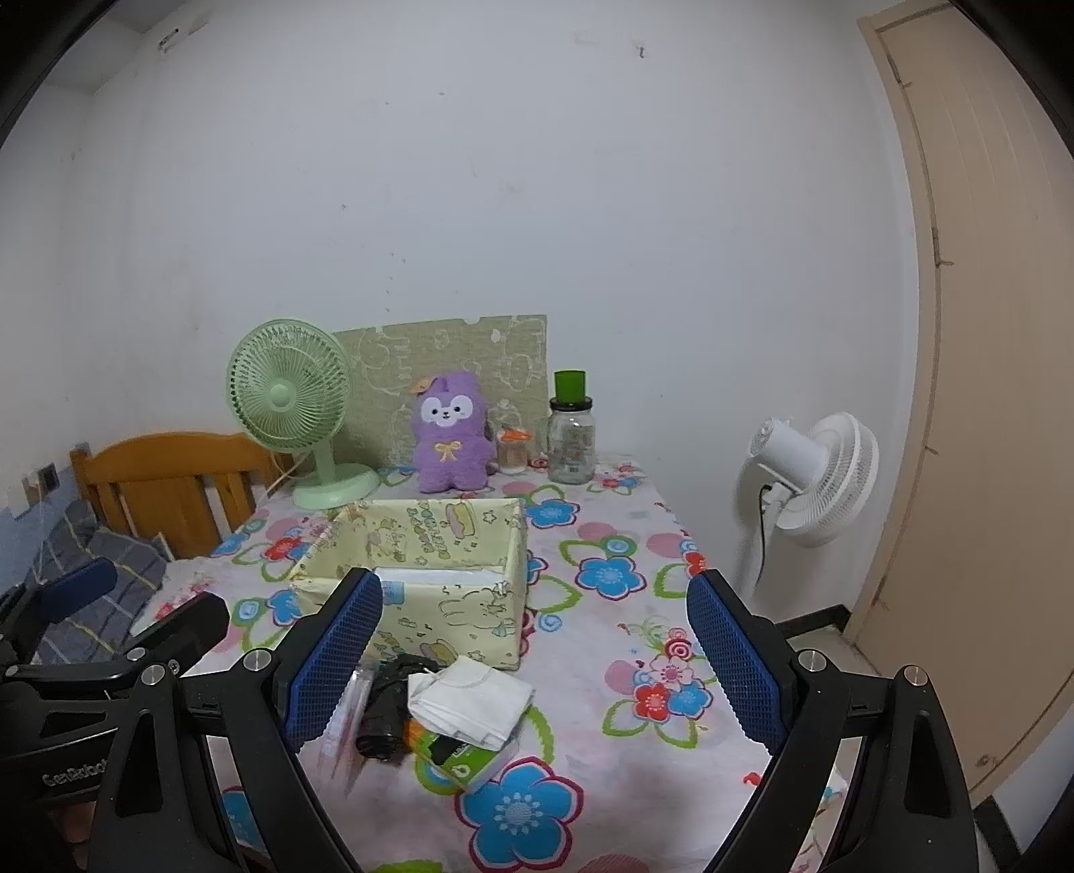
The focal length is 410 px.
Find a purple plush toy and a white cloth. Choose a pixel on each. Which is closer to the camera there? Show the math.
Purple plush toy: pixel (453, 450), depth ≈ 67.5 cm
White cloth: pixel (475, 704), depth ≈ 24.1 cm
Compare the depths: 24.1 < 67.5
Answer: white cloth
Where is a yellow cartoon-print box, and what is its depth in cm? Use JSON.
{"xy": [442, 622], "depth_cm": 30.3}
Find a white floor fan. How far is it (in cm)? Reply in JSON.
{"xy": [825, 468], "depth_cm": 64.9}
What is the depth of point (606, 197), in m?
0.662
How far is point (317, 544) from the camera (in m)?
0.350
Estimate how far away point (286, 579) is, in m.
0.447
